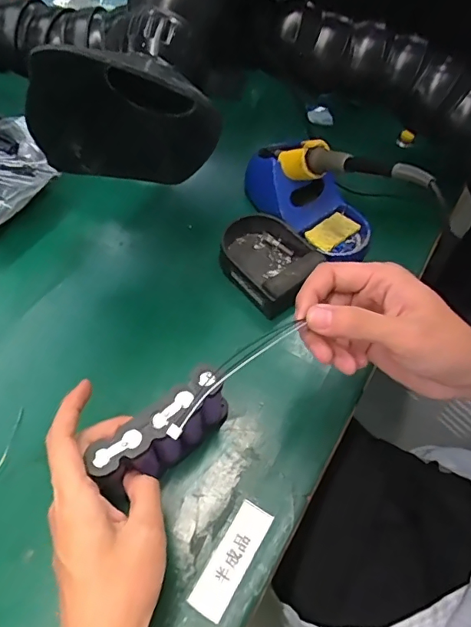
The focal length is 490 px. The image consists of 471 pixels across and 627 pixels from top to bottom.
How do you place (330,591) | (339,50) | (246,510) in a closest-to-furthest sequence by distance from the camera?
(246,510) → (330,591) → (339,50)

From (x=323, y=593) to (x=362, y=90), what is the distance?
47.9 centimetres

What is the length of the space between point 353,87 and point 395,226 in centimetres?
15.5

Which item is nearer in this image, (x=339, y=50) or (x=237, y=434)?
(x=237, y=434)

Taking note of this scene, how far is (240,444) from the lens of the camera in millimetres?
406

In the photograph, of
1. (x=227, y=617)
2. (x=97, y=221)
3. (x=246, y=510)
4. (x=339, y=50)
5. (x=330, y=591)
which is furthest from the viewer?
(x=97, y=221)

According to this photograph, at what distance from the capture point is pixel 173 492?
38.5 cm

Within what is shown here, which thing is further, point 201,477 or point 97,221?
point 97,221

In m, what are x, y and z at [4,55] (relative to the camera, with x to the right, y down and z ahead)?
(-0.241, -0.270, 0.511)

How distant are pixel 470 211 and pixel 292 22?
30.0cm

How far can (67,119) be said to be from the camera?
1.173 feet

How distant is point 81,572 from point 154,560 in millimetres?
41

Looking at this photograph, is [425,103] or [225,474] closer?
[225,474]

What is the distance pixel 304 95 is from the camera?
52.1cm

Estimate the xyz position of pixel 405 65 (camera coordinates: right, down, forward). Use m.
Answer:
(0.163, -0.239, 0.470)

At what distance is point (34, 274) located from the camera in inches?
20.50

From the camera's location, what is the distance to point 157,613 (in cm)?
33.9

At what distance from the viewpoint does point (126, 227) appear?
0.55 meters

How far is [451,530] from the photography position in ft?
1.54

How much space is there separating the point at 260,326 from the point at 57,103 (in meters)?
0.26

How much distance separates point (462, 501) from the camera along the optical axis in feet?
1.65

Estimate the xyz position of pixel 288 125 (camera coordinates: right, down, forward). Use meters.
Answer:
(0.075, -0.268, 0.695)

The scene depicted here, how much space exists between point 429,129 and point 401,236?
119 millimetres
